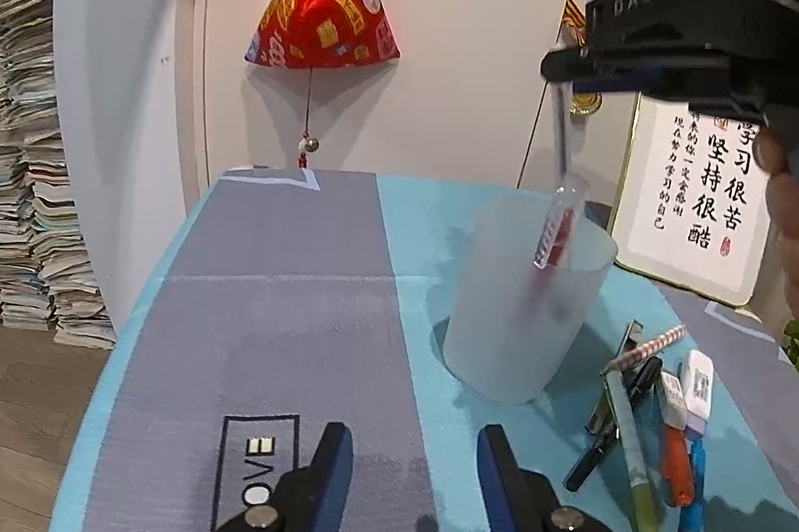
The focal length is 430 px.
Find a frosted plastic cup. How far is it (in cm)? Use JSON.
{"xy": [516, 318], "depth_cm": 19.8}
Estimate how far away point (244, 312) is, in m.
0.255
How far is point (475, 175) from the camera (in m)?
0.668
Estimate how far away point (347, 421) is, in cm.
21.1
